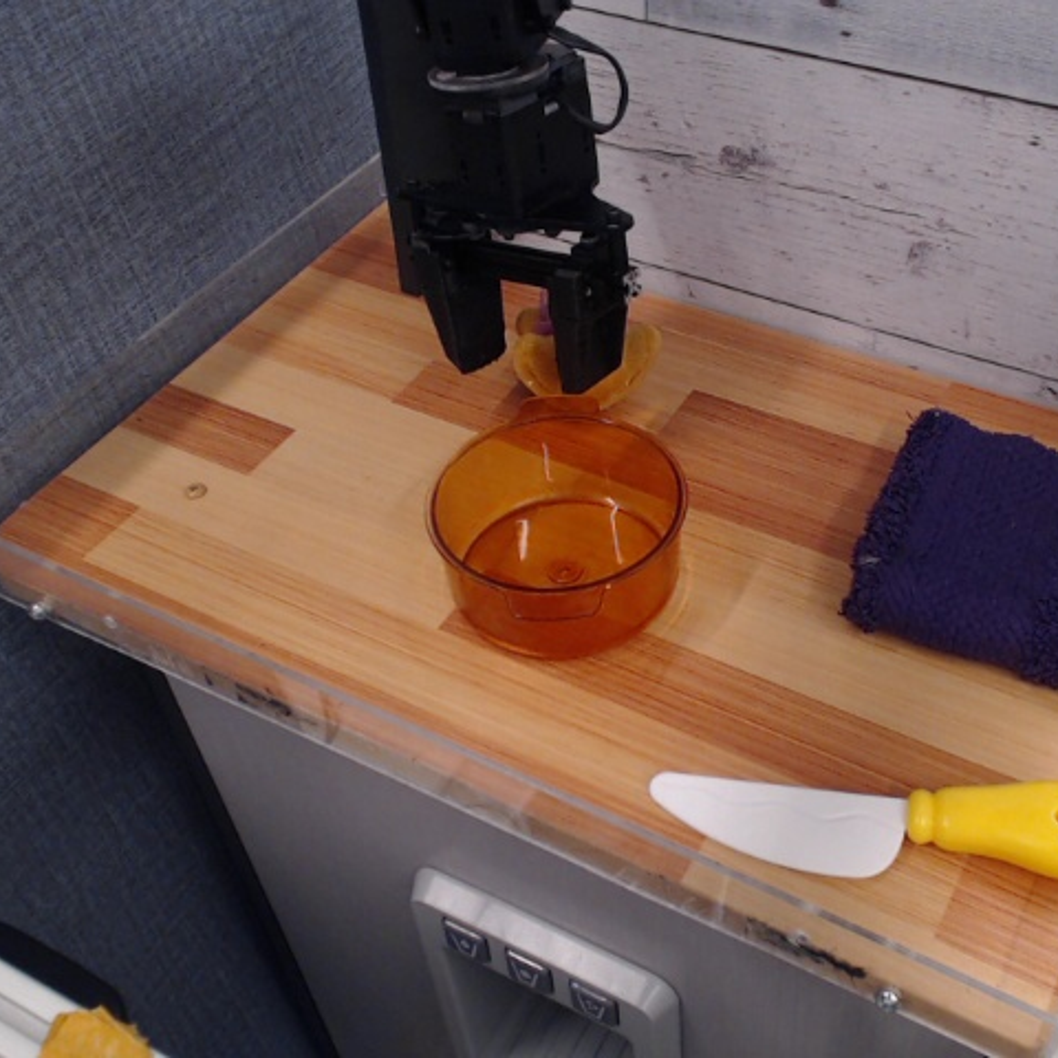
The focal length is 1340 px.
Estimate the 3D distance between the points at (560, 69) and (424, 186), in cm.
7.3
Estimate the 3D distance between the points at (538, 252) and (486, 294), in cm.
4.1
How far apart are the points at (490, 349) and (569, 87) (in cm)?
10.6
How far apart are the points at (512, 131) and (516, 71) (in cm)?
1.9
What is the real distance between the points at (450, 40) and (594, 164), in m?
0.07
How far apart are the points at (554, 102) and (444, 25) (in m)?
0.04
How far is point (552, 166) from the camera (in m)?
0.46
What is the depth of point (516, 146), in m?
0.44
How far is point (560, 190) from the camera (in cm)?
46.7
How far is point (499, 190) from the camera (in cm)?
45.3
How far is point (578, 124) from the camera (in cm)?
46.6
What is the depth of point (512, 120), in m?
0.44
